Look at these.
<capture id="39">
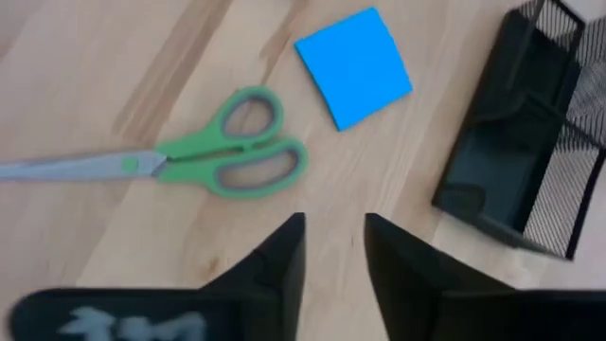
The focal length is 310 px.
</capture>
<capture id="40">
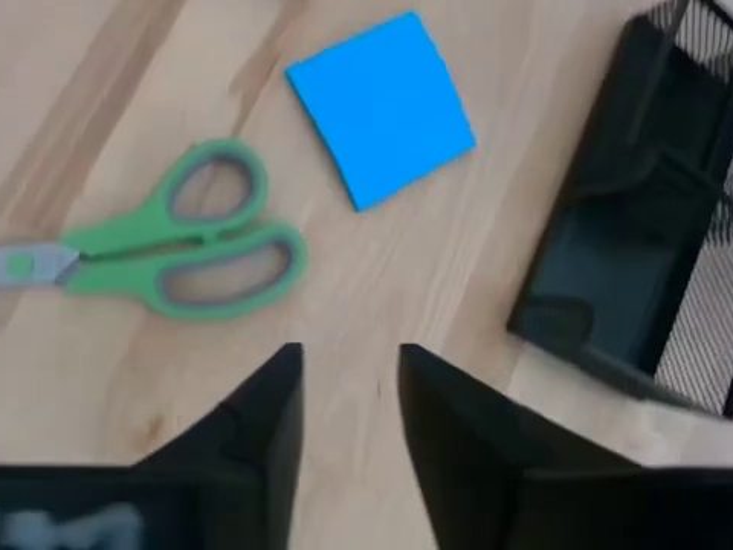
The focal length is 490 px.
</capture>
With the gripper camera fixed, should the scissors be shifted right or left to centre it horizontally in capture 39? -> right
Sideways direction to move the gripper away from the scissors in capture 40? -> right
